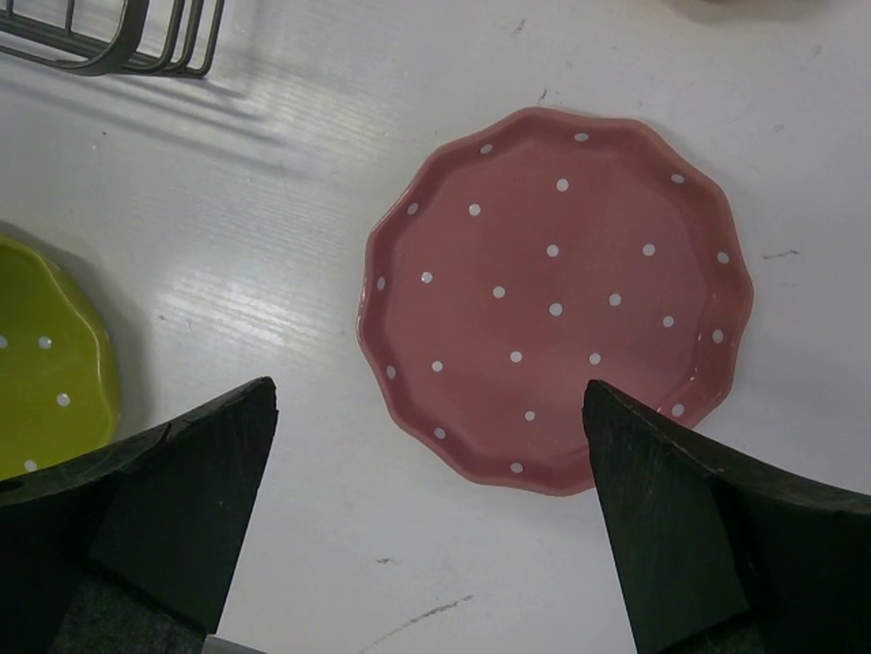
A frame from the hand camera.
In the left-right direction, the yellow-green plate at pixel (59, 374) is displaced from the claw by 21.8 cm left.
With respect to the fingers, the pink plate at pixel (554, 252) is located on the right.
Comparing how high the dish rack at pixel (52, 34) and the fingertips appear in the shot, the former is higher.
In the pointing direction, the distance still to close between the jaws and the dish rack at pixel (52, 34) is 20.4 cm.
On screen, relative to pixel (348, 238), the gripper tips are lower.
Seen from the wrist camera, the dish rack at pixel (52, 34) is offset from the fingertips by 19.8 cm left.
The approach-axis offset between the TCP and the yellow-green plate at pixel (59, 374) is 8.9 cm.
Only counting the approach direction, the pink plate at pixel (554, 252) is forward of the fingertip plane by 12.6 cm.
